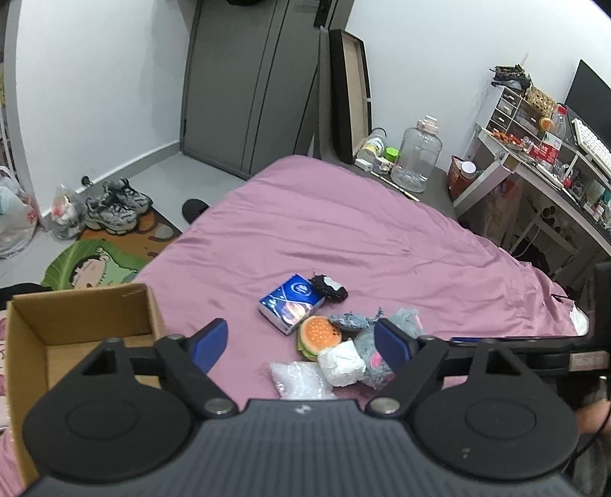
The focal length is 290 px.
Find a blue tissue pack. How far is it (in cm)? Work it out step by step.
Position in the image: (296, 299)
Opposite edges: (277, 287), (304, 318)
Size in the image = √((304 − 277)² + (318 − 287)²) = 41 px
Physical size ≈ 5.3 cm
Depth = focal length × physical size ÷ size in the image = 290 × 5.3 ÷ 41 = 37.5 cm
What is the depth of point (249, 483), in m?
0.037
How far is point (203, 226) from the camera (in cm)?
43.4
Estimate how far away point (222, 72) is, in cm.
114.7
